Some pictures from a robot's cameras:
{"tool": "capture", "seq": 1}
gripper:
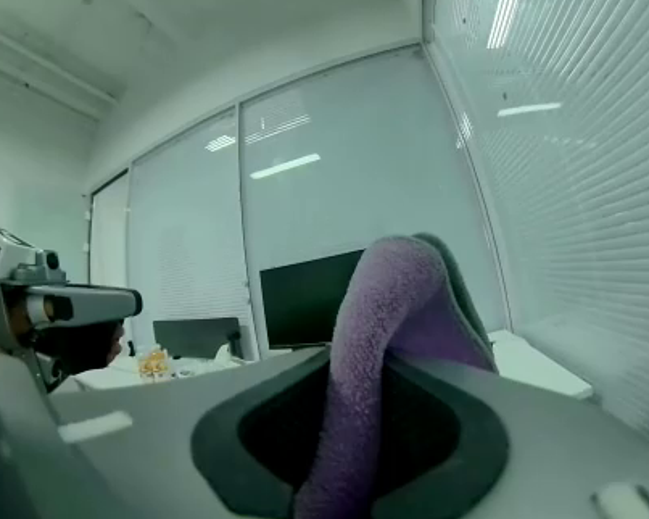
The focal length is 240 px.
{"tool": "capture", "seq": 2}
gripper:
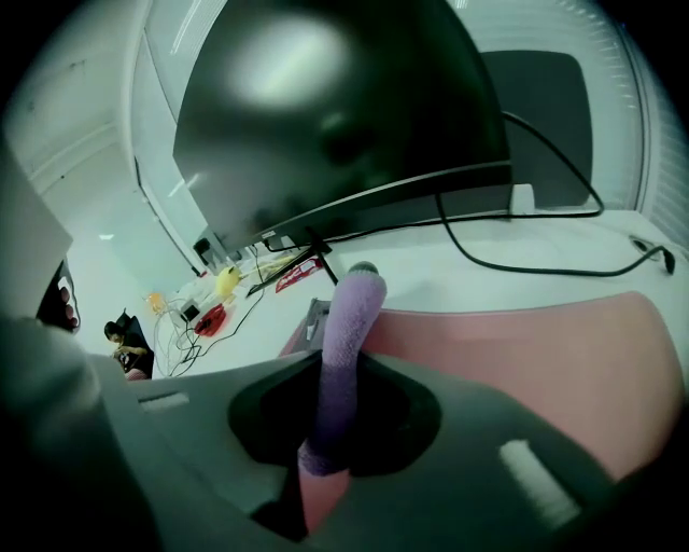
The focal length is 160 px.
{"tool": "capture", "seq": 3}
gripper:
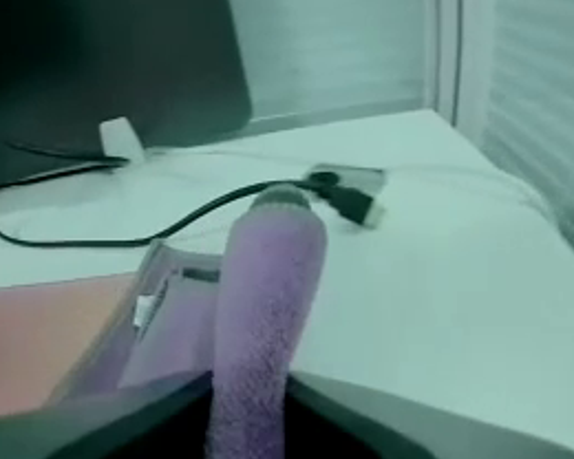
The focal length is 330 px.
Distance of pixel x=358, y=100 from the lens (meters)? Pixel x=358, y=100 appears at a camera distance of 0.38 metres.
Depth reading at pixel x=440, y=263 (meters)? Measured from the camera, pixel x=440, y=263 is 0.19 metres away.
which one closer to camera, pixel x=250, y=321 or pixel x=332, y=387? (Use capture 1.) In the comparison between pixel x=250, y=321 and pixel x=332, y=387, the closer to the camera is pixel x=332, y=387.
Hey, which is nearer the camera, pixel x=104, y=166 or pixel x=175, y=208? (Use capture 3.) Of pixel x=104, y=166 and pixel x=175, y=208, nearest the camera position is pixel x=175, y=208.
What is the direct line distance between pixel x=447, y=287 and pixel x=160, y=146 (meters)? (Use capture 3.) The 3D distance between pixel x=447, y=287 and pixel x=160, y=146 comes to 0.32 metres.
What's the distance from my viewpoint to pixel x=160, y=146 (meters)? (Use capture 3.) Pixel x=160, y=146 sits 0.36 metres from the camera.
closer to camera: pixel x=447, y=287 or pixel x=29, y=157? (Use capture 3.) Pixel x=447, y=287 and pixel x=29, y=157 differ in depth, and the closer of them is pixel x=447, y=287.
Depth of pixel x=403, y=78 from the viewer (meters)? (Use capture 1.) Seen from the camera, pixel x=403, y=78 lies at a depth of 1.14 metres.
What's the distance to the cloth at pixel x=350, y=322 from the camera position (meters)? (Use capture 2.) The distance between the lens and the cloth at pixel x=350, y=322 is 0.09 metres.
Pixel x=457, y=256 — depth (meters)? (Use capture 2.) Measured from the camera, pixel x=457, y=256 is 0.20 metres away.
